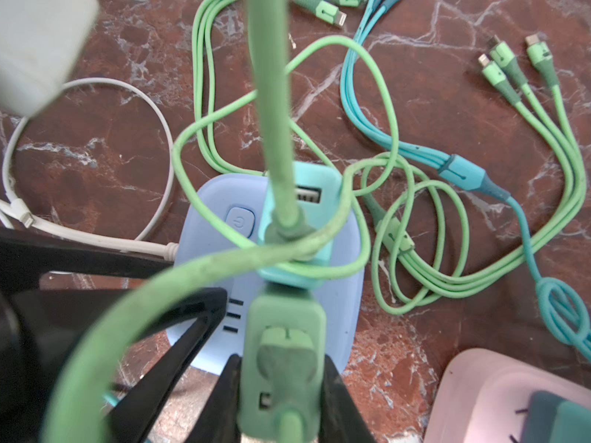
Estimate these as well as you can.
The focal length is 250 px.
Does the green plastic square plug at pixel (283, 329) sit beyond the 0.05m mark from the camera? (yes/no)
yes
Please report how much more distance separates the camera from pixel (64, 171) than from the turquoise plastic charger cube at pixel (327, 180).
Approximately 0.068m.
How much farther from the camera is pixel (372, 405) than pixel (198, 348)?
Approximately 0.049m.
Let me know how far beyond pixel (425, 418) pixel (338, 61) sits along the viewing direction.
My estimate is 0.027m.
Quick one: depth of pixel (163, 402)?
The camera is 0.087m from pixel (163, 402).
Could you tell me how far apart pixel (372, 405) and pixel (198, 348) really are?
approx 0.114m
